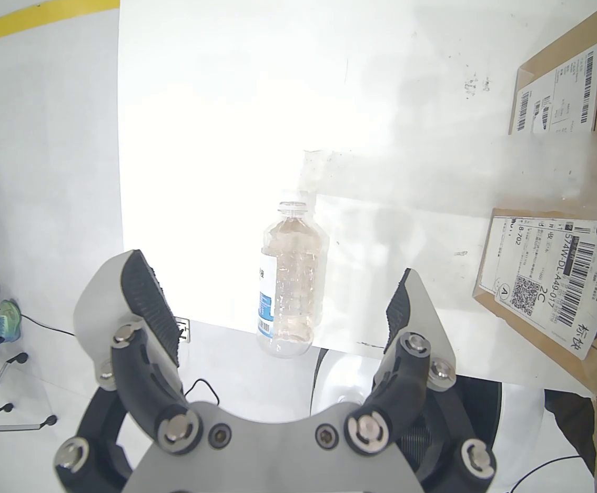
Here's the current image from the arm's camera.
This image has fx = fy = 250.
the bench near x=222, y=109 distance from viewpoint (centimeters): 29
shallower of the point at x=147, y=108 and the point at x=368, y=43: point at x=368, y=43
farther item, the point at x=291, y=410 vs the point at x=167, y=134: point at x=291, y=410
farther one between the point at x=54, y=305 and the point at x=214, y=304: point at x=54, y=305
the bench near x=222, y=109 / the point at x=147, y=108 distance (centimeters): 10
